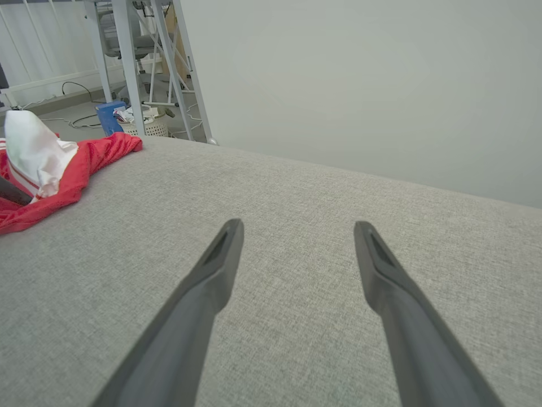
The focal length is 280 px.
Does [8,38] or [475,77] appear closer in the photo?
[475,77]

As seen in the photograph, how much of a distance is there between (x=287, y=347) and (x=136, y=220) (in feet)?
0.609

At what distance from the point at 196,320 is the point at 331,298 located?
0.365ft

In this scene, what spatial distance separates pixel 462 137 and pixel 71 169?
0.525 metres

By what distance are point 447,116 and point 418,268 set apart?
1.084 ft

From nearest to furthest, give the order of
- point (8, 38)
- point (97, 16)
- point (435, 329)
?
point (435, 329)
point (97, 16)
point (8, 38)

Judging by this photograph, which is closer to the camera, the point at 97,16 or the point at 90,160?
the point at 90,160

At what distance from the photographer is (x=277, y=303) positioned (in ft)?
0.552

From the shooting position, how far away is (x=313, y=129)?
569 millimetres

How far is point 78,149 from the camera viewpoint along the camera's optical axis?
35.3 cm

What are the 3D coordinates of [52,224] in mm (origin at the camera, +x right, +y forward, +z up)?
(-210, 276, -20)

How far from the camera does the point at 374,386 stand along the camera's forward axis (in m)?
0.124

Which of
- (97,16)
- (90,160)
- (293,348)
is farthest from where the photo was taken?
(97,16)

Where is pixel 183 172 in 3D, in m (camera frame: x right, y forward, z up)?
(-0.106, 0.344, 0.037)

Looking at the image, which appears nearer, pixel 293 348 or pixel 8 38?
pixel 293 348

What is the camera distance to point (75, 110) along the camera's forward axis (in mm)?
2411

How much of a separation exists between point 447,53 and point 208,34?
19.39 inches

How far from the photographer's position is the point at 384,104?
1.489 ft

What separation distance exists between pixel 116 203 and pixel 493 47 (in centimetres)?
49.0

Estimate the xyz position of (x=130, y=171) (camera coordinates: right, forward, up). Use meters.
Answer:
(-0.178, 0.363, 0.041)

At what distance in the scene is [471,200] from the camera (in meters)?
0.253

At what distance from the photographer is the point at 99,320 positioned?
6.92 inches

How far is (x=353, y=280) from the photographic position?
0.577ft
